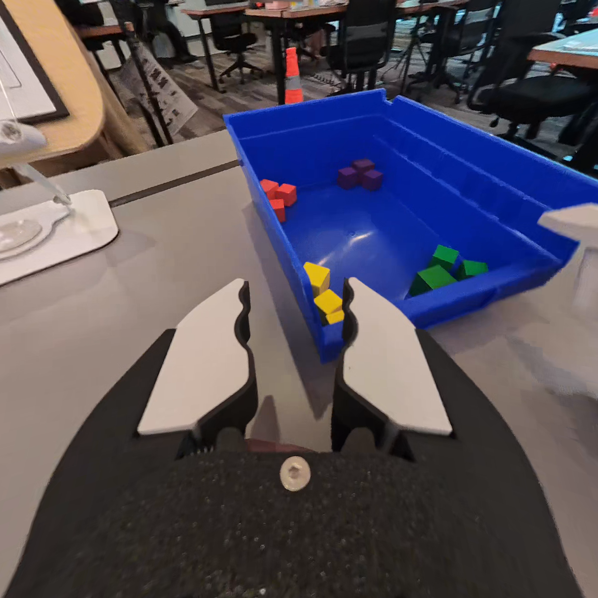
Distance of pixel 129,216 from camera < 170 mm?
1) Yes
2) No
Answer: 2) No
Need to know if the grey table near 162,291 is further from the camera than pixel 236,217.
1) No
2) Yes
Answer: 1) No
Please determine how far apart the grey table near 162,291 and the blue box near 479,168 are.
1) 335 mm
2) 1121 mm
3) 613 mm
4) 2051 mm
Answer: 1) 335 mm
please estimate depth for pixel 385,373
1) 162 mm
2) 74 mm
Answer: 2) 74 mm
camera to pixel 84,231 longer than camera to the blue box near 479,168?
1) No
2) Yes
Answer: 2) Yes
Which is nearer to the camera, would you say: pixel 419,252 or pixel 203,64?
1) pixel 203,64
2) pixel 419,252
Answer: 2) pixel 419,252
